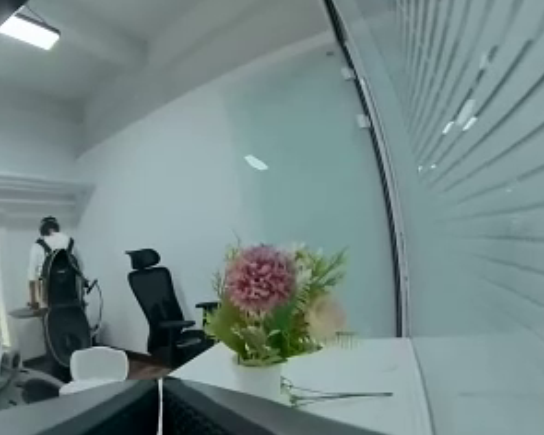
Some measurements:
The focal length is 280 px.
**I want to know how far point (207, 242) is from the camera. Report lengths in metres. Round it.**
Point (207, 242) sits about 2.17 metres away.

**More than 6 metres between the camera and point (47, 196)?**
No.

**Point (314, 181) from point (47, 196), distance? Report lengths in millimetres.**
2839 millimetres or so.

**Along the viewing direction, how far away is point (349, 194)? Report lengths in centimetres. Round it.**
Roughly 183 centimetres from the viewpoint.

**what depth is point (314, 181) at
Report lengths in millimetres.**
The camera is 1901 millimetres from point (314, 181).

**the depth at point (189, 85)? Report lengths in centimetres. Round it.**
About 233 centimetres from the camera.

